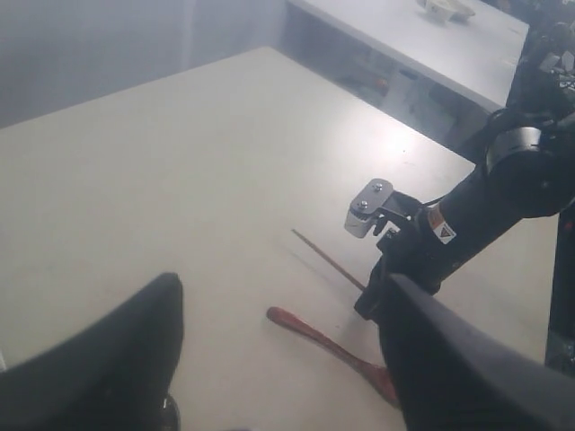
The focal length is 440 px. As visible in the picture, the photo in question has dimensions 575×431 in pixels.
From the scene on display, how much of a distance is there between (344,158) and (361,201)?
0.313 meters

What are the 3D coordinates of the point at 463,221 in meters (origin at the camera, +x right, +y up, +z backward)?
(0.150, -0.022, -0.377)

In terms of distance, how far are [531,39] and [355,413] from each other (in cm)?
189.5

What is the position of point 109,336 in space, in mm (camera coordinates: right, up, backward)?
(-32, -26, -82)

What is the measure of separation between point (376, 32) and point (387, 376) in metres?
1.120

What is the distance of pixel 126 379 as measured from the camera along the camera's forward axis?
0.261 ft

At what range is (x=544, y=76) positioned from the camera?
59.98 inches

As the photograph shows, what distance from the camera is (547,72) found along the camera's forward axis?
1.513 meters

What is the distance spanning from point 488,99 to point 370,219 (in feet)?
3.027

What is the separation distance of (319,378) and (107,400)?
0.410m

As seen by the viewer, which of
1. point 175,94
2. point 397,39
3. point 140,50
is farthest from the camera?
point 397,39

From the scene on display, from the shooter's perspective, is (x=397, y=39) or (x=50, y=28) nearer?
(x=50, y=28)

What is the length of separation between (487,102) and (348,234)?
0.804 metres

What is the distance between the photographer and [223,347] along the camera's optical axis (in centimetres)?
44.0

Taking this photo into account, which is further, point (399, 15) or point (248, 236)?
point (399, 15)

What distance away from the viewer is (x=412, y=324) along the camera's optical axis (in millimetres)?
96

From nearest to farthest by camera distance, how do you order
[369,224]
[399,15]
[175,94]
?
[369,224] → [175,94] → [399,15]

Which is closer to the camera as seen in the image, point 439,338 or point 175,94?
point 439,338

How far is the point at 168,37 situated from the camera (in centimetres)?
108.2

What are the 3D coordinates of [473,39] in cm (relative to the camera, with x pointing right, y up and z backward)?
(68.0, 57.0, -162.5)

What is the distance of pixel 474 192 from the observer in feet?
1.202

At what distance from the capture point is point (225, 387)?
412 millimetres

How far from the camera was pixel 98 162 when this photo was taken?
1.893ft
